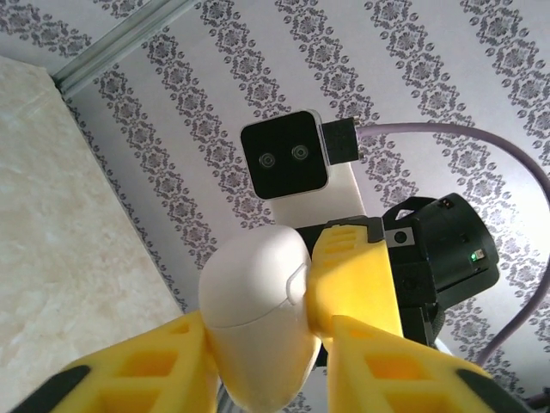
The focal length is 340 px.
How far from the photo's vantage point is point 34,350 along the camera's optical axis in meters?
0.38

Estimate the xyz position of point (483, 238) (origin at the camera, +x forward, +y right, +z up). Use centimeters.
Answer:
(21.3, 13.6, -1.9)

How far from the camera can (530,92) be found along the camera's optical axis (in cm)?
57.3

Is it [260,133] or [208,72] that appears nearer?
[260,133]

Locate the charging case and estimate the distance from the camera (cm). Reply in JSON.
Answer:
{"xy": [253, 297], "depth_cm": 8.0}

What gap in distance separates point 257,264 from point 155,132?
69.0 centimetres

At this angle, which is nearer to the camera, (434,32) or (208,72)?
(434,32)

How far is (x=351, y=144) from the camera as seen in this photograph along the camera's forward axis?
0.18 metres

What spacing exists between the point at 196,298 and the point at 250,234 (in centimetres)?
69.2

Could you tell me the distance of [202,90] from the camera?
2.227ft

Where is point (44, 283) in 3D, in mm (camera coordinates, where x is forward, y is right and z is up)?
(433, -292, -96)

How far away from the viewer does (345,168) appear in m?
0.19

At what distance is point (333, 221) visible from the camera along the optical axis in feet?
0.56

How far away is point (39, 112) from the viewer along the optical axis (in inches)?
22.73

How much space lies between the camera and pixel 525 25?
0.56m

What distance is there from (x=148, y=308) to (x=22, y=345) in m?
0.22

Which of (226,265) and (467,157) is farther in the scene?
(467,157)

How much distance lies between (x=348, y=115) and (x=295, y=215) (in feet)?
1.62
